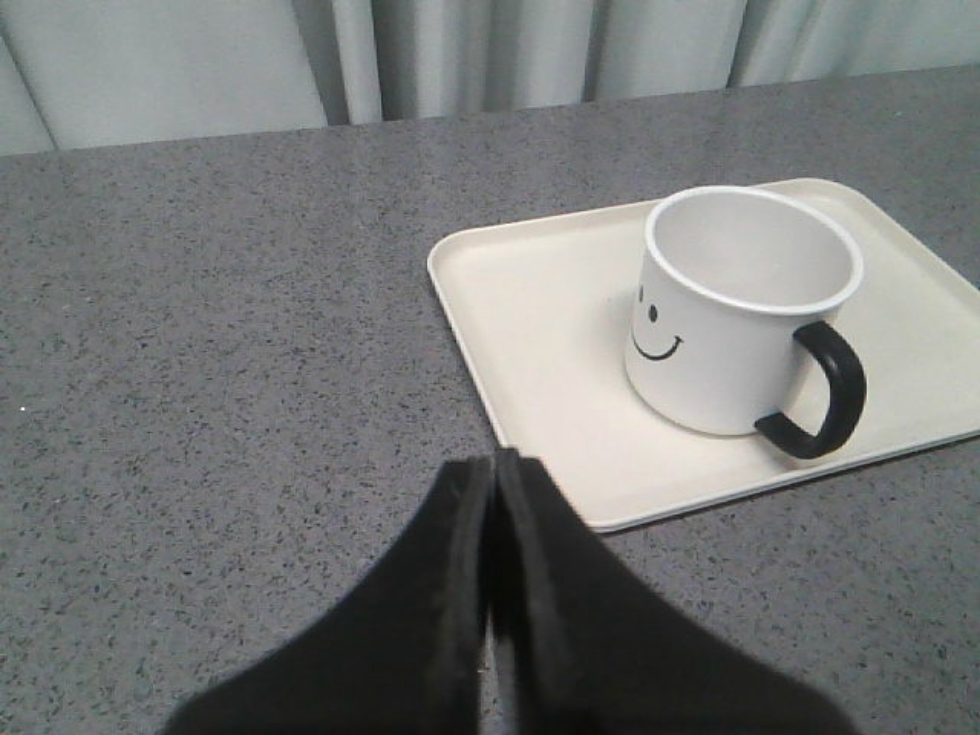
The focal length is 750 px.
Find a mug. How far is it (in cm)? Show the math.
Pixel: (746, 276)
Edge pixels: (736, 433), (773, 194)
Size in the image = √((773 − 736)² + (433 − 194)²) = 242 px
True size ≈ 11.3 cm
Distance = focal length × true size / size in the image = 750 × 11.3 / 242 = 35.0 cm
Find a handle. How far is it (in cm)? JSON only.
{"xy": [829, 348], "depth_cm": 29.3}
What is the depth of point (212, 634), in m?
0.281
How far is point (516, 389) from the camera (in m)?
0.377
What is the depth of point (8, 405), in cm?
35.9
